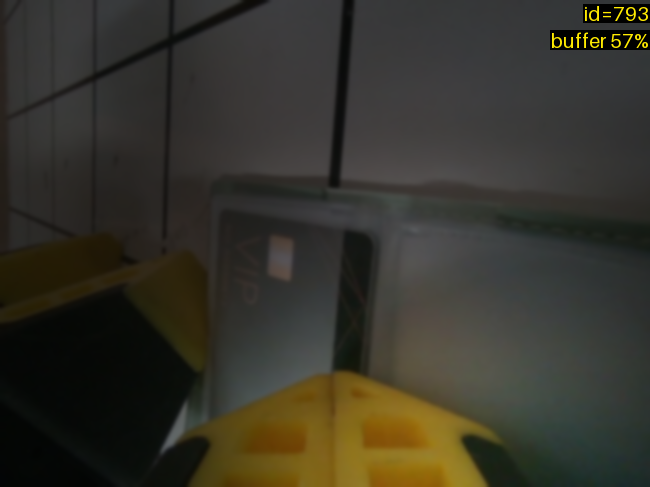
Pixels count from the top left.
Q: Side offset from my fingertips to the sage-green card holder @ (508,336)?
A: 32 mm right
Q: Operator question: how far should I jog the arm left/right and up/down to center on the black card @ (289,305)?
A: 12 mm left / 7 mm up
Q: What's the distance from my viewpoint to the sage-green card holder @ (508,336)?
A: Roughly 74 mm
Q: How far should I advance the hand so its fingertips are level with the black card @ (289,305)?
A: Roughly 27 mm
